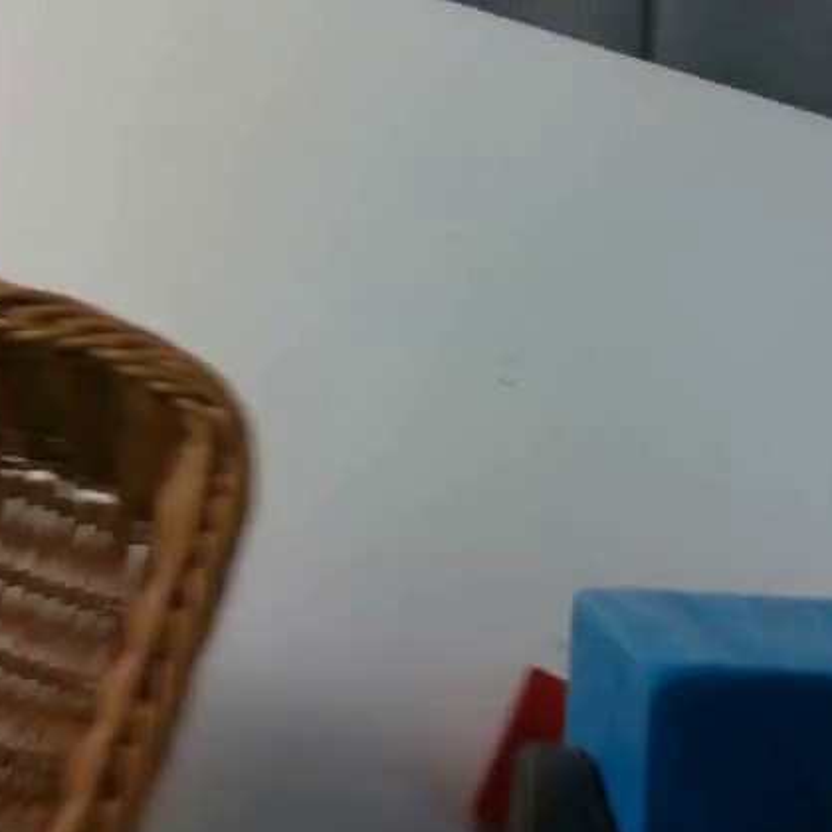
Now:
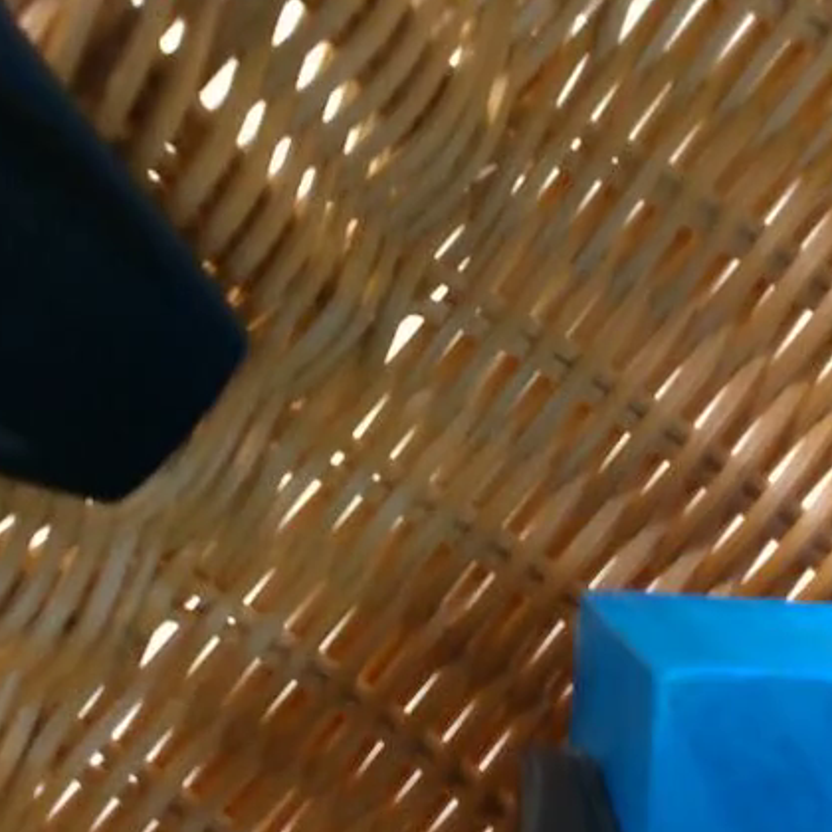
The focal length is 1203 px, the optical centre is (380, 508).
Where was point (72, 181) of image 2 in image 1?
out of view
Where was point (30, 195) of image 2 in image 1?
out of view
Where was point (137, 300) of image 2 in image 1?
out of view
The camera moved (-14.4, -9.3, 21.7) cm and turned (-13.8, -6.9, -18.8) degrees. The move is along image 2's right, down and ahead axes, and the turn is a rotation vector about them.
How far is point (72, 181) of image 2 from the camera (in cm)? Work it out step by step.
In image 1: out of view, so can't triangulate
Depth by eye ≈ 9.4 cm
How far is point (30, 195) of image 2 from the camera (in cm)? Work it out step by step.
In image 1: out of view, so can't triangulate
Depth by eye ≈ 9.3 cm
